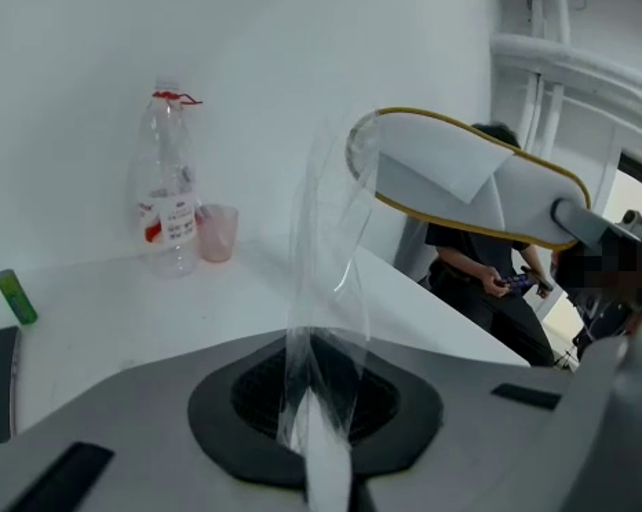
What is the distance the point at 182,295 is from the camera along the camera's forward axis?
0.302 metres

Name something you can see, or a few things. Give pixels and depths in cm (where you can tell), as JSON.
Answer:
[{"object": "slippers", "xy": [471, 180], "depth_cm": 16.5}, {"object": "clear plastic bag", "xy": [331, 245]}]

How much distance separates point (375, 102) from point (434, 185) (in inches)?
18.95

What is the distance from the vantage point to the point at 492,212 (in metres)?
0.166

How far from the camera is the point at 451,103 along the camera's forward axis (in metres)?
0.764

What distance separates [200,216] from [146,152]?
0.142 m

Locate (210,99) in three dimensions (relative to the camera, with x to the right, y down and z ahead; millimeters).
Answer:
(-184, -256, 258)

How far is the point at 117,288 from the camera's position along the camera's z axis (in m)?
0.259

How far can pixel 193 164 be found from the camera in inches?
11.85

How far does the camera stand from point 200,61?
8.27 inches

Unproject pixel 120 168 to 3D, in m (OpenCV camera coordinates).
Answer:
(-0.313, -0.126, 0.224)

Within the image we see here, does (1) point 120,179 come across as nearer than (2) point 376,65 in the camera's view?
Yes

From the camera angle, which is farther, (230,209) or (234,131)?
(230,209)

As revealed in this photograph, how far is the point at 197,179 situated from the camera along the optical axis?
323 mm

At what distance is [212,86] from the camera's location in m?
0.247

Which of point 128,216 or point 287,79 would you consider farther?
point 287,79

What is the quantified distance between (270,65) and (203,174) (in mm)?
243

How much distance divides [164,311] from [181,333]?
0.051 metres
